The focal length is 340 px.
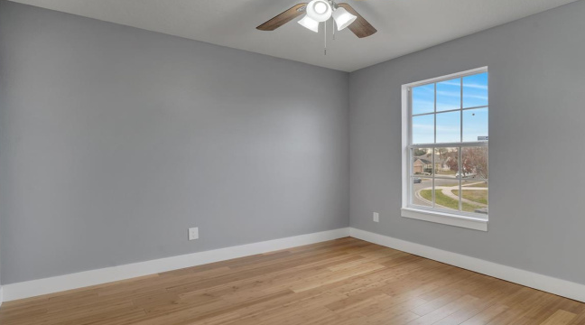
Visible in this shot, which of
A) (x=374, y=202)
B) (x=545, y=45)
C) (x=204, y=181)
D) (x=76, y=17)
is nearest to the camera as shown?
(x=545, y=45)

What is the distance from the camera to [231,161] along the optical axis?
13.5 feet

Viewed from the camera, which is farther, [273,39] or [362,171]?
[362,171]

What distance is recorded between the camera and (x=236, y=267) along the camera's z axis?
3784 mm

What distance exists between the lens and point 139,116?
3579 millimetres

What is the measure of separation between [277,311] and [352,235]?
2.51 m

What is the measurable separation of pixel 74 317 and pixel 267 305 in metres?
1.42

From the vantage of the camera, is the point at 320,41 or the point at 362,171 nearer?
the point at 320,41

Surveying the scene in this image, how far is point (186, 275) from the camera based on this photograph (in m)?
3.58

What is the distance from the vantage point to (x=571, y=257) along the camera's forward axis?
2.66 meters

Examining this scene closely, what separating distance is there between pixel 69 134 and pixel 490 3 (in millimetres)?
3849

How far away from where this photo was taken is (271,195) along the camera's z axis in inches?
173

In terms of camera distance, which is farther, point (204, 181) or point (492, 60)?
point (204, 181)

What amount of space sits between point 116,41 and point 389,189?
3484 millimetres

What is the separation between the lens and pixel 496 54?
3.16 meters

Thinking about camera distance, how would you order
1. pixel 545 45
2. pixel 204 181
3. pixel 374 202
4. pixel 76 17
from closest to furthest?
1. pixel 545 45
2. pixel 76 17
3. pixel 204 181
4. pixel 374 202

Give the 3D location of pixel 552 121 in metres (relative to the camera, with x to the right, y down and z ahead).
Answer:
(2.29, -0.36, 2.78)

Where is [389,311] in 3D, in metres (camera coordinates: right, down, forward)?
(0.76, 1.15, 2.61)

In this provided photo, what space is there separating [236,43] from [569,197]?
11.9 feet

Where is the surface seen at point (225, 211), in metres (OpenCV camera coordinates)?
(-0.76, 0.56, 4.07)

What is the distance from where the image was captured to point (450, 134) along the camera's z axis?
12.3 feet

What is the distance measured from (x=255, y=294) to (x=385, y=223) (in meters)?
2.14

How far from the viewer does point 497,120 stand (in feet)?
10.5
